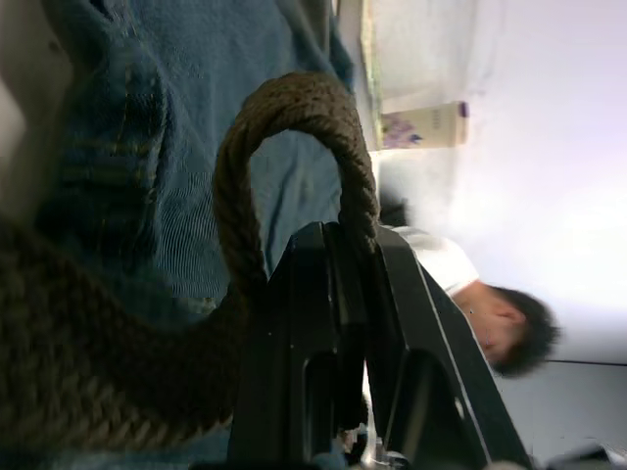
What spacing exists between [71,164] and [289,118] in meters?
0.074

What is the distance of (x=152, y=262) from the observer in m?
0.126

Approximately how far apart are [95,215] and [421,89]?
0.755 metres

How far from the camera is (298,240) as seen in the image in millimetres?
79

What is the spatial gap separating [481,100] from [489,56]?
103mm

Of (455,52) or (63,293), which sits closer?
(63,293)

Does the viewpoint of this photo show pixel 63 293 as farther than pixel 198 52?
No

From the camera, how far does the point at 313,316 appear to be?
0.203 feet

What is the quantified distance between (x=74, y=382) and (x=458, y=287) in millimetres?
957

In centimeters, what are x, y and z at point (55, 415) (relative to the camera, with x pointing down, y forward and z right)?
(3.4, 7.1, -4.9)

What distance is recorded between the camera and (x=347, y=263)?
7.3 cm

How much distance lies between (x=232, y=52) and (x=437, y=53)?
1.960ft

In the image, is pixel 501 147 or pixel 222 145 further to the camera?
pixel 501 147

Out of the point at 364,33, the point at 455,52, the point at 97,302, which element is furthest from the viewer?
the point at 455,52

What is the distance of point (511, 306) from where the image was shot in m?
0.901

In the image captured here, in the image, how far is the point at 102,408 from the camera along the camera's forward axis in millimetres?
77

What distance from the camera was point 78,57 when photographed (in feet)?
0.347

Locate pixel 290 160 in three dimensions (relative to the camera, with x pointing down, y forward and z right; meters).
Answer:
(-0.061, 0.307, -0.018)

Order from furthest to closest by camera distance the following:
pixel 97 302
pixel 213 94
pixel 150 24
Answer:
1. pixel 213 94
2. pixel 150 24
3. pixel 97 302

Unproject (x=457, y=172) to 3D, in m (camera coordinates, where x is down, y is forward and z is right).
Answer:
(-0.158, 0.956, 0.363)

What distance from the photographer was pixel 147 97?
0.114 metres

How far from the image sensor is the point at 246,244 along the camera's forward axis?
0.073 metres

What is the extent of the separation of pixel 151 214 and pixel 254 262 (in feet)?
0.201
